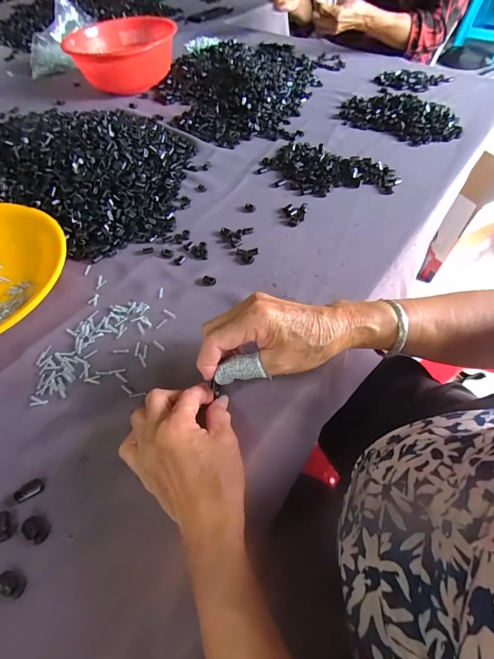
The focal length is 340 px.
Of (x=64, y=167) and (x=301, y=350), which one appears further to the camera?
(x=64, y=167)

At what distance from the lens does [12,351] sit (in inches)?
14.28

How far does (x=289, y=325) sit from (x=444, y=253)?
100.1 centimetres

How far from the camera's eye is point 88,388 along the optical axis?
33.5 cm

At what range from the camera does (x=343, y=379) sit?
0.430 metres

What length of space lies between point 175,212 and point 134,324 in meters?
0.200

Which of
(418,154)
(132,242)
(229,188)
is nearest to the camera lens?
(132,242)

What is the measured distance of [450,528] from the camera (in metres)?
0.236

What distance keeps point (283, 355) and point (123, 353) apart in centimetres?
18.4

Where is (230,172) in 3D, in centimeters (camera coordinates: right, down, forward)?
(-2.8, -26.4, 56.4)

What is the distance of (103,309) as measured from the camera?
393mm

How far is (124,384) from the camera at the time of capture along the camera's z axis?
0.337 metres

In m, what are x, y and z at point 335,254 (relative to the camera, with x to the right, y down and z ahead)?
(0.117, -0.100, 0.448)

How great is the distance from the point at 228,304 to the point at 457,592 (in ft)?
1.007

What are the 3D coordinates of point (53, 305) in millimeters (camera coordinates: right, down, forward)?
(-229, -29, 399)

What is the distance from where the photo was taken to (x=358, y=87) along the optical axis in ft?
2.463

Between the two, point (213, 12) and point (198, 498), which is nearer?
point (198, 498)

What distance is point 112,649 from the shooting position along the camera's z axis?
0.231 m

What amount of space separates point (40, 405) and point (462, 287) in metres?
1.431

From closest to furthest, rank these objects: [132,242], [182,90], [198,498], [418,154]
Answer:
[198,498] → [132,242] → [418,154] → [182,90]

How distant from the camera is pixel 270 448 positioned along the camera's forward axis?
31.0 centimetres

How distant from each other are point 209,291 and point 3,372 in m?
0.233

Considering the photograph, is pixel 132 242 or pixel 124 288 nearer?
pixel 124 288
